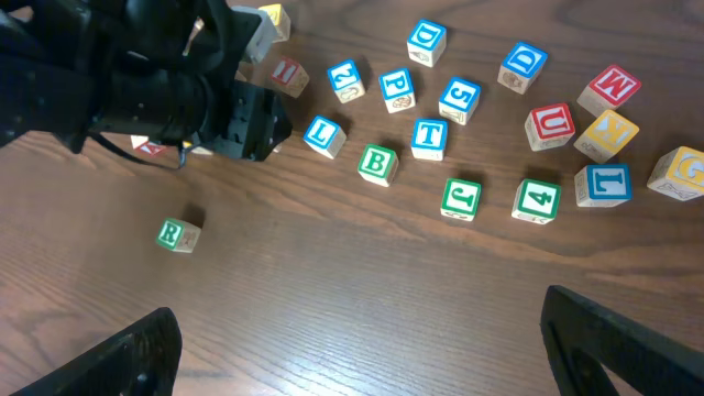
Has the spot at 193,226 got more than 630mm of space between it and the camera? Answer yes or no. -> no
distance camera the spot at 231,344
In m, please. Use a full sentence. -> The estimated depth of the spot at 231,344 from the camera is 0.375m.
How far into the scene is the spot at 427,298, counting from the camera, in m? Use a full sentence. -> Looking through the camera, the spot at 427,298 is about 0.335m away.
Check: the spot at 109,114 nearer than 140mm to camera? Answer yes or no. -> no
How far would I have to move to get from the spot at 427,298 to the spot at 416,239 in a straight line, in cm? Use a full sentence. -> The vector from the spot at 427,298 to the spot at 416,239 has a length of 5.7cm.
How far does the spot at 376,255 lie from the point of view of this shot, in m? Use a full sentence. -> The estimated depth of the spot at 376,255 from the camera is 0.356m.
